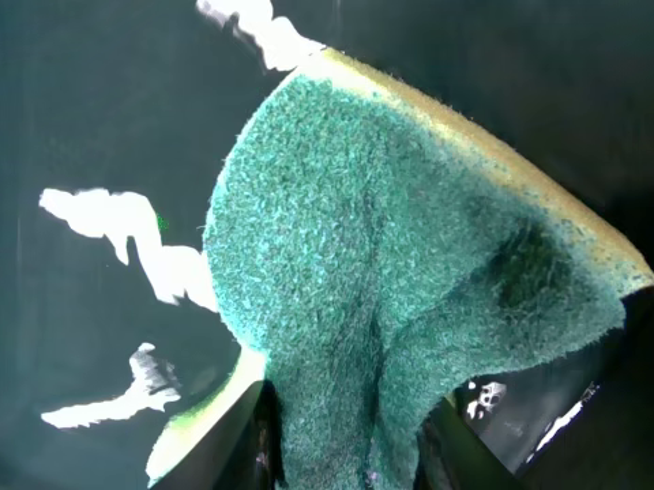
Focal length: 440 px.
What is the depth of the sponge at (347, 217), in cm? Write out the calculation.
Physical span ≈ 5.3 cm
Endpoints: (262, 105), (469, 377)
Span in pixels = √((469 − 262)² + (377 − 105)²) = 342 px
Distance = focal length × physical span ÷ span in pixels = 440 × 5.3 ÷ 342 = 6.8 cm
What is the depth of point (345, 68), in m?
0.064
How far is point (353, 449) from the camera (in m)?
0.085
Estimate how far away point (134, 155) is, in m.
0.103
